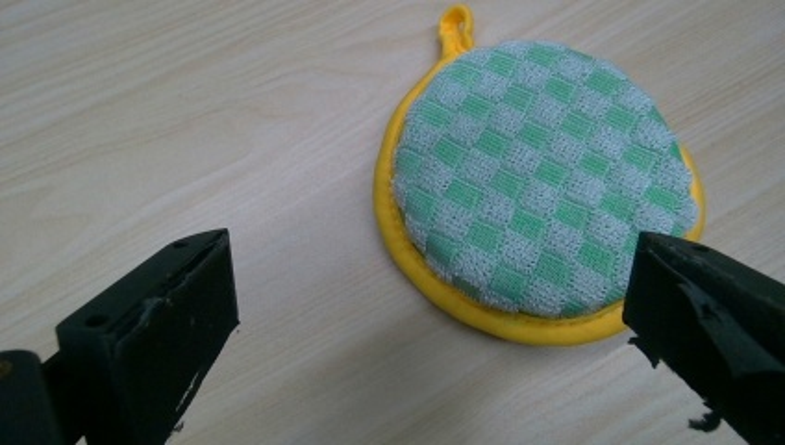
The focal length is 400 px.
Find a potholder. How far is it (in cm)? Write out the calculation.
Pixel: (535, 165)
Endpoints: (471, 325), (603, 61)
Size in pixels = √((603 - 471)² + (325 - 61)²) = 295 px
True size ≈ 11.3 cm
Distance = focal length × true size / size in pixels = 400 × 11.3 / 295 = 15.3 cm
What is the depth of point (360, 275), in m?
0.163
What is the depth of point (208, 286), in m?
0.077
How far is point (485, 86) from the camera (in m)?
0.154
